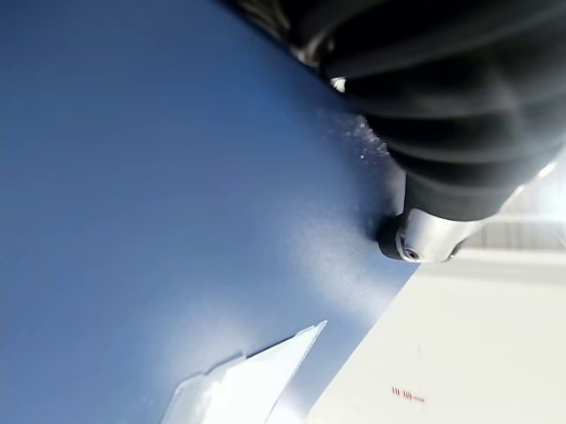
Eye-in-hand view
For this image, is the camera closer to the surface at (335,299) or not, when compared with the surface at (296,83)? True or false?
false
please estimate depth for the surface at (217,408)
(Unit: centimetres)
12.2
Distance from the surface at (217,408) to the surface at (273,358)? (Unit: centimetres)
3.1
